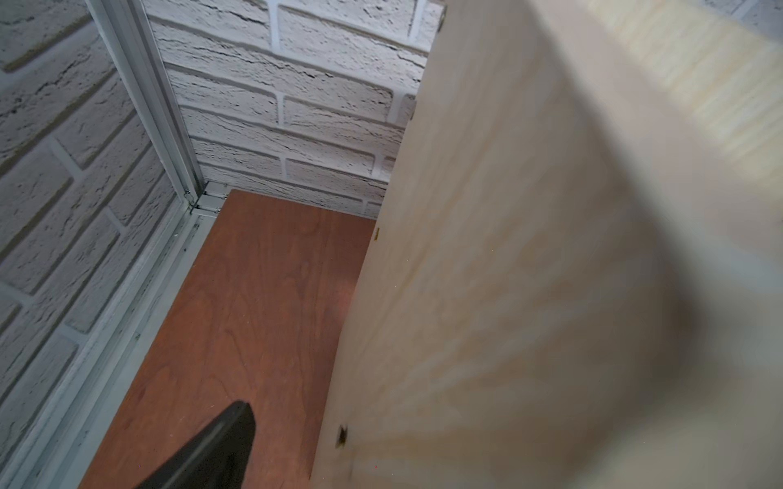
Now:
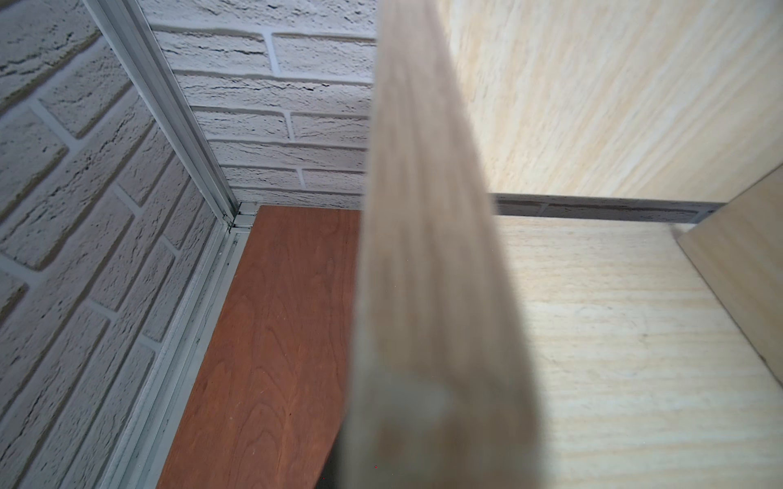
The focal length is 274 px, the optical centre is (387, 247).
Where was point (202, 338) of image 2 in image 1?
[143, 334]
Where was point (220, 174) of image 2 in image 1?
[188, 145]
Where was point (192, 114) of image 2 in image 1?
[165, 71]
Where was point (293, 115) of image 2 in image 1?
[286, 99]
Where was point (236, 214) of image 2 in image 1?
[201, 194]
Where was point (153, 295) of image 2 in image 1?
[86, 277]
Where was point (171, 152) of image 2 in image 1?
[132, 110]
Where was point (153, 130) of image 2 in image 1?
[112, 80]
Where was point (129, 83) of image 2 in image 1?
[87, 17]
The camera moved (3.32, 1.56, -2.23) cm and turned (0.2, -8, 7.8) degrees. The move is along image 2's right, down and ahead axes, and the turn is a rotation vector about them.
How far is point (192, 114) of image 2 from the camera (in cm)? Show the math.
In image 1: (165, 71)
Lens distortion: small, but non-square pixels can throw off triangulation
Estimated depth: about 40.7 cm
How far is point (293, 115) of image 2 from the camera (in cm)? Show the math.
In image 1: (286, 99)
Lens distortion: small, but non-square pixels can throw off triangulation
Estimated depth: about 40.1 cm
